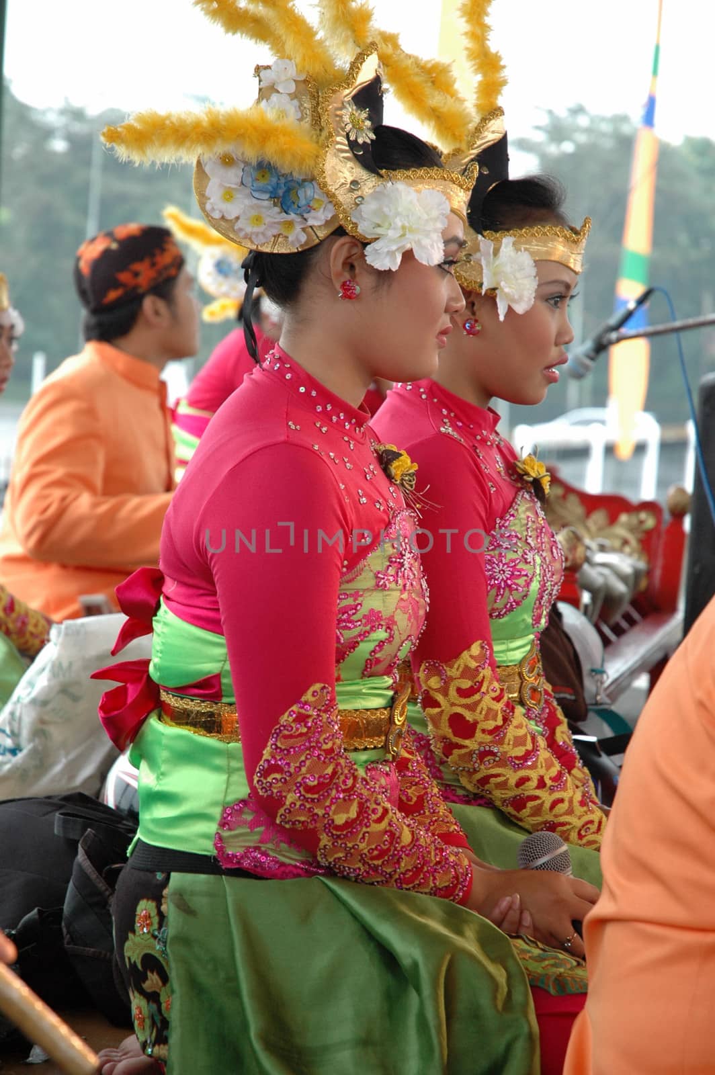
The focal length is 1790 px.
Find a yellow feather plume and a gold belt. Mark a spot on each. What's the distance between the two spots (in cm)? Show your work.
Yellow feather plume: at (216, 138), depth ≈ 168.3 cm
Gold belt: at (351, 720), depth ≈ 168.1 cm
Offset in the image plane ≈ 56.4 cm
Depth offset = 168.3 - 168.1 = 0.2 cm
Distance = √(offset in the image plane² + depth offset²) = √(56.4² + 0.2²) = 56.4 cm
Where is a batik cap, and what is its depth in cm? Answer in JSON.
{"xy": [125, 266], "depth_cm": 321.4}
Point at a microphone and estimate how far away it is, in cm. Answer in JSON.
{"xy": [546, 858], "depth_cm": 176.3}
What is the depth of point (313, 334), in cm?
172.0
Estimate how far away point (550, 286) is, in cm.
203.3
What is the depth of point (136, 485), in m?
3.061
